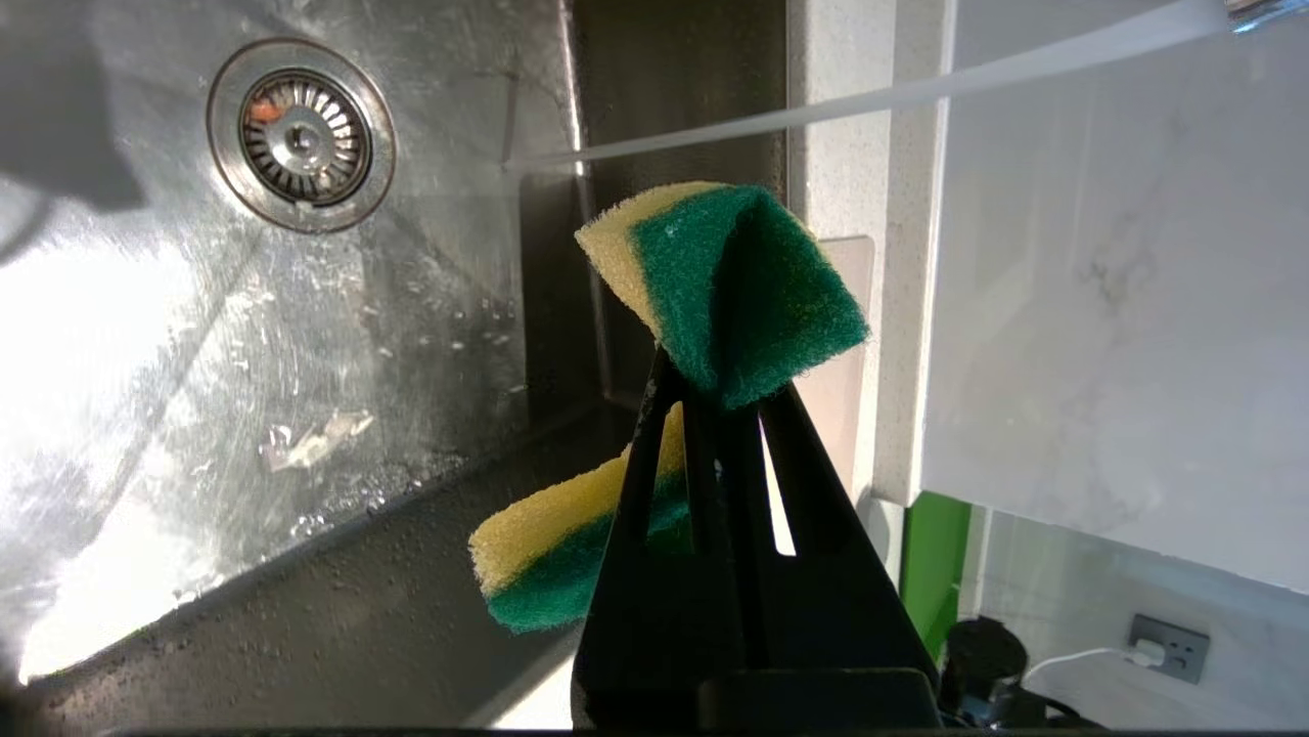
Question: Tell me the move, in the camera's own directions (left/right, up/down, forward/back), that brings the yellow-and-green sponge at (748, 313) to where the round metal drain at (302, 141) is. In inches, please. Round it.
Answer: left by 10 inches; up by 6 inches; forward by 13 inches

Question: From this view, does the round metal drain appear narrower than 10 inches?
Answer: yes

